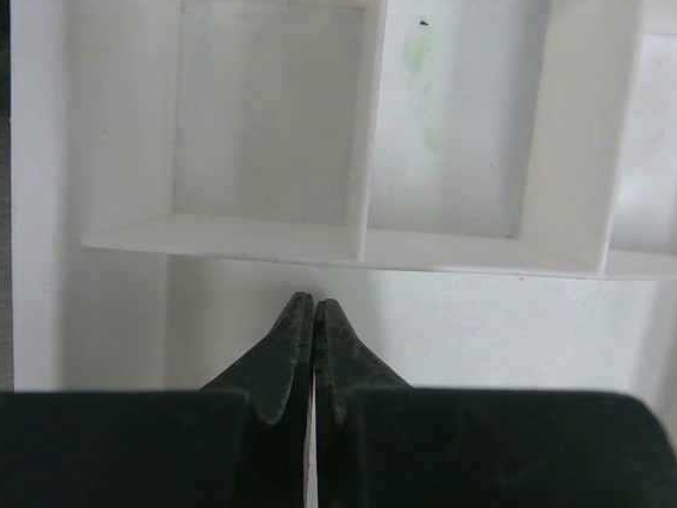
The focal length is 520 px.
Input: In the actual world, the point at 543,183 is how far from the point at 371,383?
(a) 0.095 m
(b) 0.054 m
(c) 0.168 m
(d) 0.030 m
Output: (a)
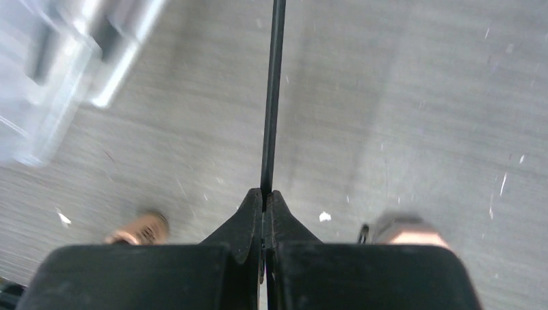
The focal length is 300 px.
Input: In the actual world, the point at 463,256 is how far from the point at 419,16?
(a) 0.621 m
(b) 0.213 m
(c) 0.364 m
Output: (b)
